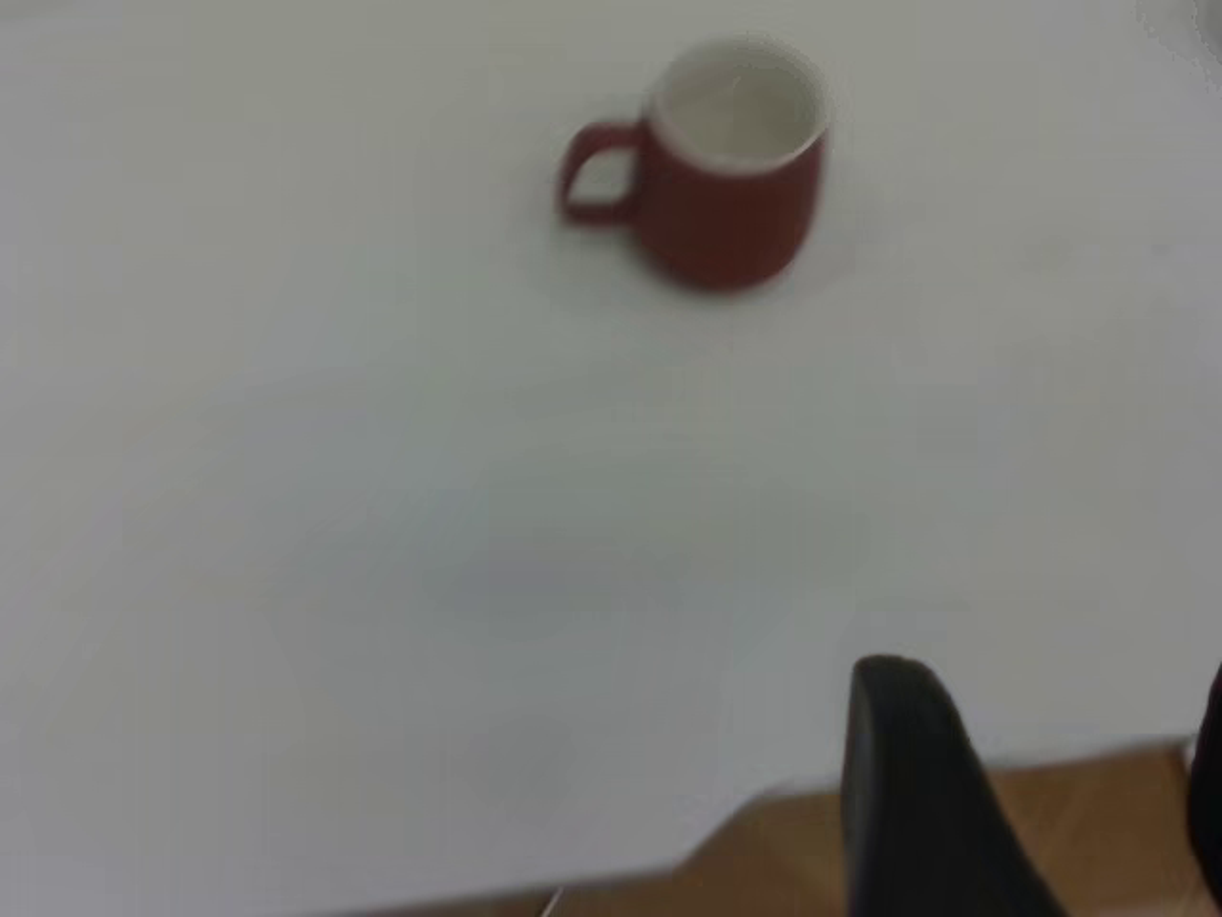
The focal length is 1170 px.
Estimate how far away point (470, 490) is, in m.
0.513
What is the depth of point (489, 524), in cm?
50.6
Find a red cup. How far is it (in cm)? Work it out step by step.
Pixel: (716, 170)
Edge pixels: (650, 261), (769, 43)
Span in pixels = sqrt((769 - 650)^2 + (261 - 43)^2) = 248 px
Actual span ≈ 11.2 cm
Distance = focal length * actual span / span in pixels = 1170 * 11.2 / 248 = 52.8 cm
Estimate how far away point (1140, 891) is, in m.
1.378
